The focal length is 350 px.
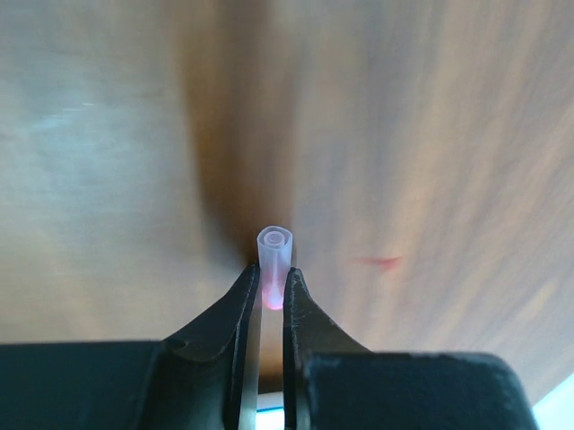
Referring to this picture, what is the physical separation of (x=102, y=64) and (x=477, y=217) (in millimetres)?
160

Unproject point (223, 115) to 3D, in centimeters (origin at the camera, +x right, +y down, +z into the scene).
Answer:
(-2.0, -3.1, 10.4)

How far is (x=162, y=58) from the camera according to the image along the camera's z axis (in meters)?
0.090

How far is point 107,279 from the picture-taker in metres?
0.131

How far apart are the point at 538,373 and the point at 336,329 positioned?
0.356 m

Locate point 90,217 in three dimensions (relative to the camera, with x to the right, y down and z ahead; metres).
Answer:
(-0.066, 0.000, 0.113)

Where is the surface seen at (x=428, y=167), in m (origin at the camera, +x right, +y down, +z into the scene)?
(0.053, -0.020, 0.136)

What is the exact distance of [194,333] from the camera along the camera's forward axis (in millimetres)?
79

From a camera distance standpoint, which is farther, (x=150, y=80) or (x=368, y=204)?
(x=368, y=204)

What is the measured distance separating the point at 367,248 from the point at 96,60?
0.396 ft

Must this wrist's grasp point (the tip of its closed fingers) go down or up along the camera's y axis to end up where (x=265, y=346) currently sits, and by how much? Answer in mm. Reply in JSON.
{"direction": "down", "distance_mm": 44}

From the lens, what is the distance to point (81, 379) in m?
0.031

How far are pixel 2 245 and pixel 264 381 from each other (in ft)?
0.502

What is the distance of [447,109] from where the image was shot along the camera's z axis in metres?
0.122

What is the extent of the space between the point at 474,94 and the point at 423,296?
115 millimetres

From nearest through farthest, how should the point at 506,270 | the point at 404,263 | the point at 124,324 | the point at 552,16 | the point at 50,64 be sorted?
1. the point at 50,64
2. the point at 552,16
3. the point at 124,324
4. the point at 404,263
5. the point at 506,270

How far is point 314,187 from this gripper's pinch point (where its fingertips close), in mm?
44

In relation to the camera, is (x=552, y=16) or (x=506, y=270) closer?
(x=552, y=16)

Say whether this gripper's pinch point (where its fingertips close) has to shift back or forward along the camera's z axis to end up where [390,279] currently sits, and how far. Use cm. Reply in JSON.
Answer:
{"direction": "forward", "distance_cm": 2.8}

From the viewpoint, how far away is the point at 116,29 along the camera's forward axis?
0.084 meters

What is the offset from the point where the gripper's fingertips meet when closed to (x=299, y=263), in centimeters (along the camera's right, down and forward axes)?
(1.1, -0.4, 0.4)

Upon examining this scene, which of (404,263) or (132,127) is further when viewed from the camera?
(404,263)

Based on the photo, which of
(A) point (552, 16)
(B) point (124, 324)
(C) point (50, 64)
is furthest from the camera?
(B) point (124, 324)

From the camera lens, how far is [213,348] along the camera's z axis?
0.070 metres

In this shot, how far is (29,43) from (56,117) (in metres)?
0.018

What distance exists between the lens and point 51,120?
93mm

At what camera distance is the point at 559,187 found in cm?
16.5
